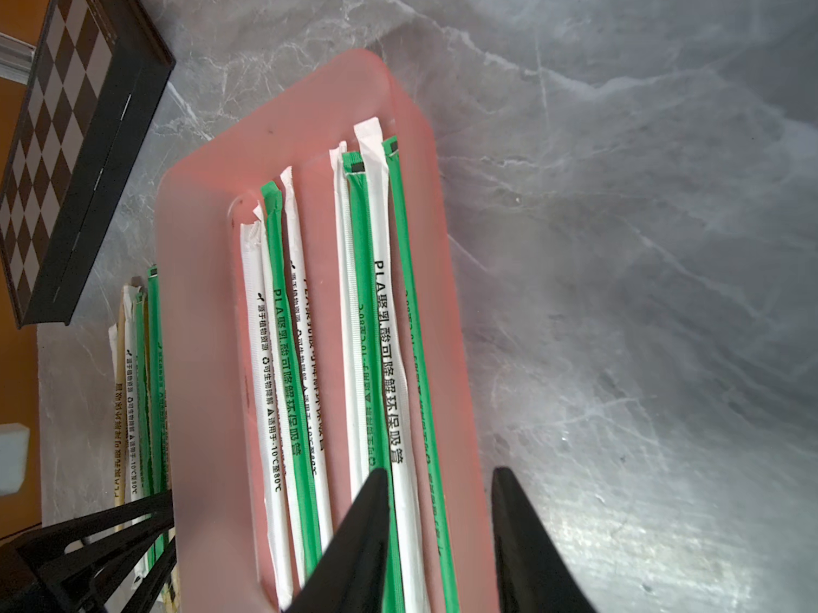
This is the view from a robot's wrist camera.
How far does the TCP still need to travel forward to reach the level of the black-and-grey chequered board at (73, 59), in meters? about 0.29 meters
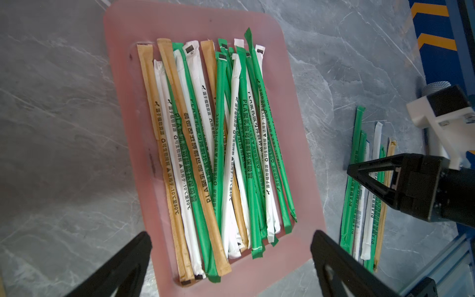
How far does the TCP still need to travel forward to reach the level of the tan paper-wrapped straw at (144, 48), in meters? about 0.14 meters
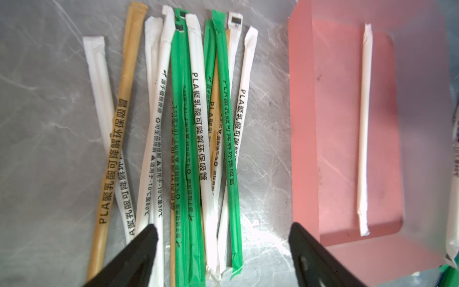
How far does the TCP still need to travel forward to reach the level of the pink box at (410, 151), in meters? about 0.13 meters
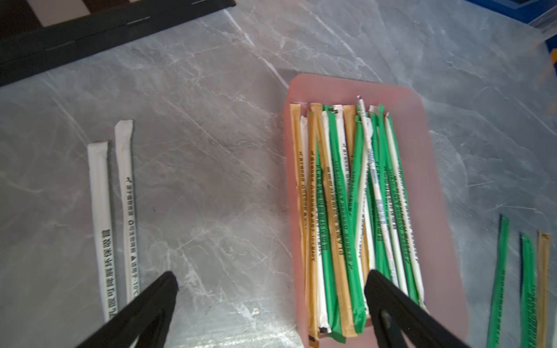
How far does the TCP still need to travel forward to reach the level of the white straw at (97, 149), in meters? about 0.11 meters
